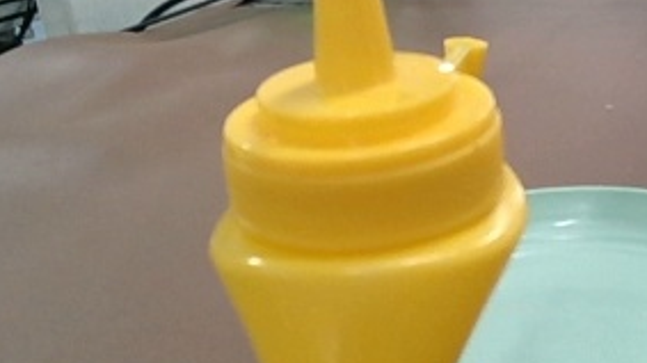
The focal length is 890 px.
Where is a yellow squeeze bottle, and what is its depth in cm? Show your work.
Location: (364, 240)
Endpoints: (220, 221), (484, 304)
Size in the image = √((484 − 220)² + (304 − 221)²) = 277 px
Actual size ≈ 3.7 cm
Distance from the camera = focal length × actual size / size in the image = 890 × 3.7 / 277 = 11.9 cm
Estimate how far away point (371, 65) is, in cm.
11.7
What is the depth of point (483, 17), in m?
0.938
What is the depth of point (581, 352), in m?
0.336
